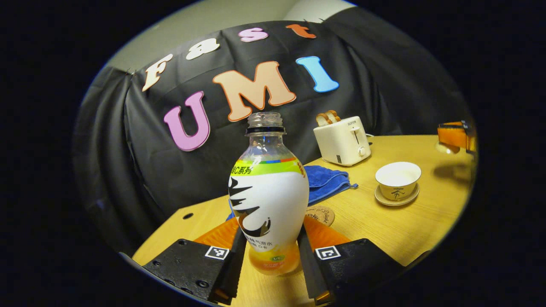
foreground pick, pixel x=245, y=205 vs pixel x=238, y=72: Pixel x=245, y=205
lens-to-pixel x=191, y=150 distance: 64 centimeters
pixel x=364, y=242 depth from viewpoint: 6 centimeters
